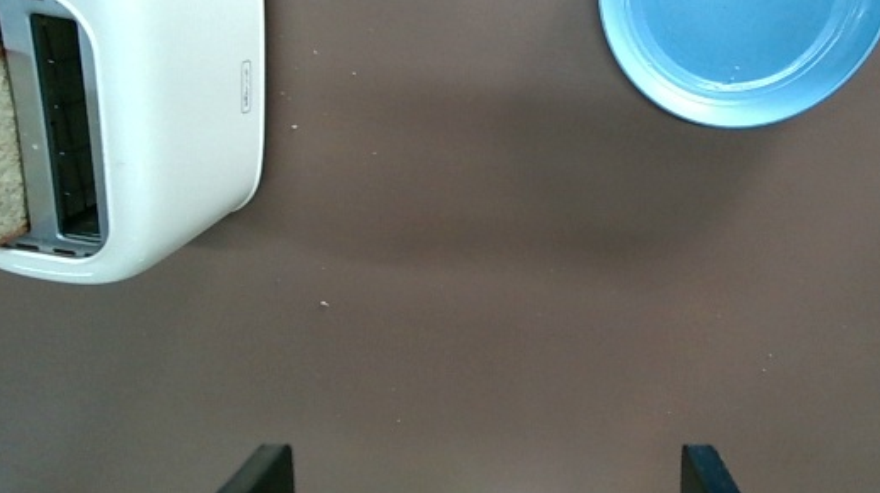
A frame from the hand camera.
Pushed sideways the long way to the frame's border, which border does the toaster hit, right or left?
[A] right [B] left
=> [A]
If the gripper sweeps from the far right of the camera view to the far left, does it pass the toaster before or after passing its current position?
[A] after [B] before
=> [A]
